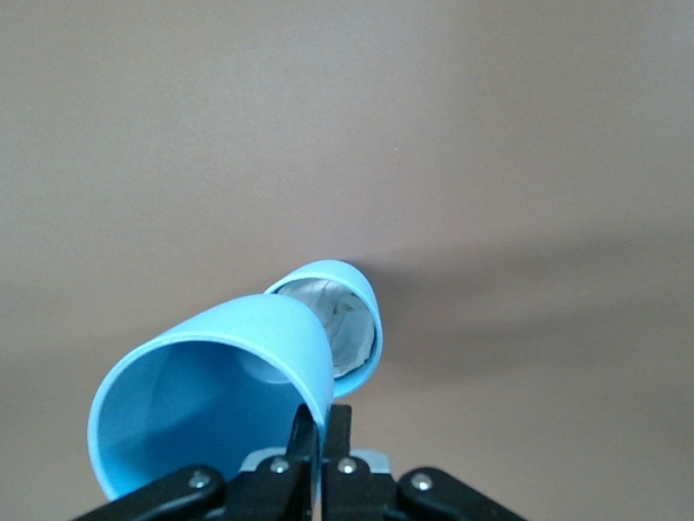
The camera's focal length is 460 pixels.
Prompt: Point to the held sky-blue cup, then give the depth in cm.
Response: x=213, y=383, 22.5 cm

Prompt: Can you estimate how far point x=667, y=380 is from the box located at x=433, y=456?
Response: I don't see the box anywhere in the frame.

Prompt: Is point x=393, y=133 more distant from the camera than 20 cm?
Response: yes

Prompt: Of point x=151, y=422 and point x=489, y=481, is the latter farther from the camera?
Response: yes

